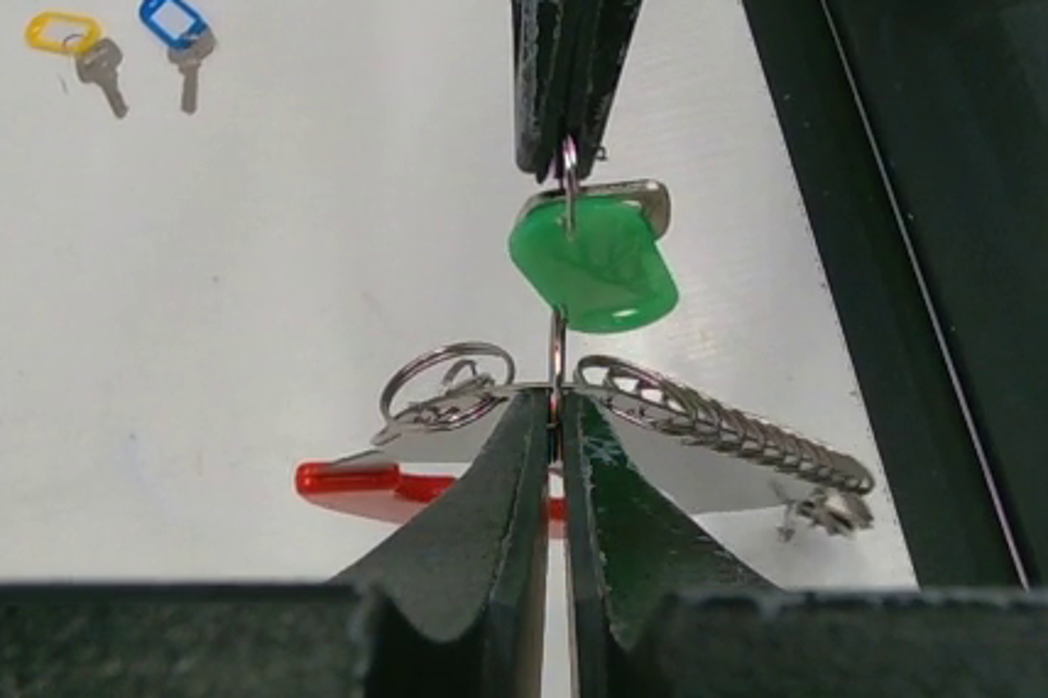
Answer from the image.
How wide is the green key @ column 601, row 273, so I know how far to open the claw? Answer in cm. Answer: Looks like 2.2cm.
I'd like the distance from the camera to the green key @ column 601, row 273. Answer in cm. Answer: The depth is 15.1cm.
